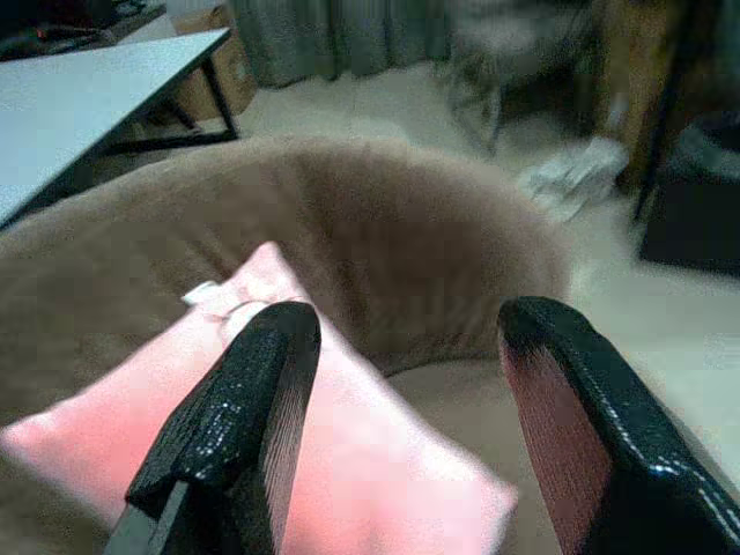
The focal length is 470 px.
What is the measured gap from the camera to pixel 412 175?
56.1 cm

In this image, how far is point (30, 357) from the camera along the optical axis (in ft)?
1.31

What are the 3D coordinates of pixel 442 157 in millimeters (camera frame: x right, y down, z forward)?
(85, -148, 580)

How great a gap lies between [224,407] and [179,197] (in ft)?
1.66

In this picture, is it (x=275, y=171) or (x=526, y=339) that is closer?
(x=526, y=339)

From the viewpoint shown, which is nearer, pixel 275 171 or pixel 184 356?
pixel 184 356

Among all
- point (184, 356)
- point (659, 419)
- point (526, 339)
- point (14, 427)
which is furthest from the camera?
point (184, 356)

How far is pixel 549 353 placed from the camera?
76mm

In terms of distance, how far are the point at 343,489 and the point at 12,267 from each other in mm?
366

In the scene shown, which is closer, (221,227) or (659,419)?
(659,419)

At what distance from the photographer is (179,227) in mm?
505

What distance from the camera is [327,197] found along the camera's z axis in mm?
563

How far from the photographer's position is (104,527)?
38.8cm

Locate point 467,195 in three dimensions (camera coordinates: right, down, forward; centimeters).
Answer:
(11.1, -9.7, 55.6)

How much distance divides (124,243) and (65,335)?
10.7 centimetres

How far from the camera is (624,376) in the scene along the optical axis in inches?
2.69

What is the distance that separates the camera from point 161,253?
48.8 centimetres

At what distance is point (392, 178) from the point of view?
1.840ft

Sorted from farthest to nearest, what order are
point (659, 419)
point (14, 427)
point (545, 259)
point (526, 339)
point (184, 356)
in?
point (545, 259) → point (184, 356) → point (14, 427) → point (526, 339) → point (659, 419)

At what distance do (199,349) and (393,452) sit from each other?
205 mm

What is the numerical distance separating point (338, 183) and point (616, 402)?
52.2 centimetres

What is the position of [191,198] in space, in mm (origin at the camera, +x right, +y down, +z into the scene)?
(-202, -88, 520)

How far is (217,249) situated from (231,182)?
82 mm
